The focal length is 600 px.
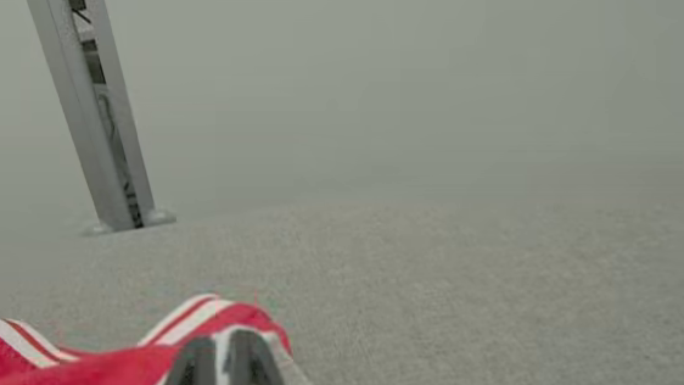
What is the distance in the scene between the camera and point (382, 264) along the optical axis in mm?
304

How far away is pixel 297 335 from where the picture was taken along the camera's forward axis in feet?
0.823

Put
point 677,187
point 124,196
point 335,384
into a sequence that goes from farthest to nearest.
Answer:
point 124,196 > point 677,187 > point 335,384

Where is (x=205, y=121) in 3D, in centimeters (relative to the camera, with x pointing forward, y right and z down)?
(63.8, -14.4, -7.6)

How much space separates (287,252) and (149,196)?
385 mm

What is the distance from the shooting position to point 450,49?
2.193 ft

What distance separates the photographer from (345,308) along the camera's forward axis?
0.268m

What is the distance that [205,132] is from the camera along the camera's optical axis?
64.3 centimetres

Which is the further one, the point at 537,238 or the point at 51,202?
the point at 51,202

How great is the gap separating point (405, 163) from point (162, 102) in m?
0.274

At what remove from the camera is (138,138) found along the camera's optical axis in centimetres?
62.9

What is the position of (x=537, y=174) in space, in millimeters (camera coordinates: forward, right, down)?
(409, 117, -9)

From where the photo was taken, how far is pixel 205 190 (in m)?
0.671

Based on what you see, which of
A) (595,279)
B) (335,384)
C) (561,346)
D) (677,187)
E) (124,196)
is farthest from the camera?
(124,196)

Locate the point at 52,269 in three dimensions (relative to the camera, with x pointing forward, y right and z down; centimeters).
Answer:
(31.8, -16.4, 4.1)

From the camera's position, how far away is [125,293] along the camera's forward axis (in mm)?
288

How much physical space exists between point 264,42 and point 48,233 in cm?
31.0

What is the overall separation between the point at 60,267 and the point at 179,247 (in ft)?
0.231

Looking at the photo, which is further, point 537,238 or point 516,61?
point 516,61

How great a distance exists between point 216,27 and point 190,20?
2.6cm

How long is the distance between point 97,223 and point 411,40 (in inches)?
14.99

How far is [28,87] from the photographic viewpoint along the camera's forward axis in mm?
572
